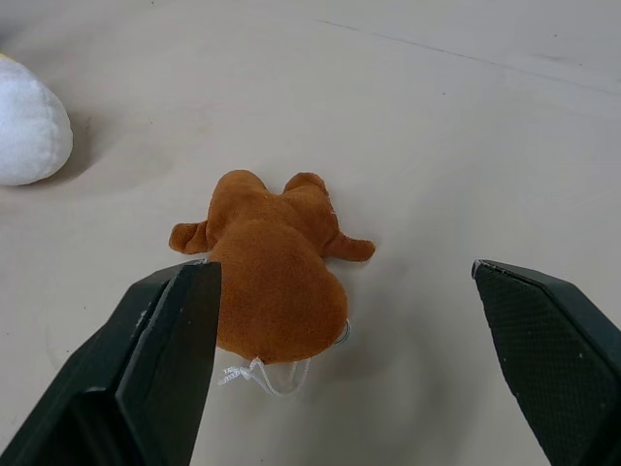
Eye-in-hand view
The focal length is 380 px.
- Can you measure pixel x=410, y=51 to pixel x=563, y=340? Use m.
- 0.281 metres
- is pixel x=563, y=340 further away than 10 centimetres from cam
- nope
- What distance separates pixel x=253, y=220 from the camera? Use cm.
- 15.0 centimetres
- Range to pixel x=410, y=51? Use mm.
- 295 millimetres
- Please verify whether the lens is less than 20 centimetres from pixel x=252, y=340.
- yep
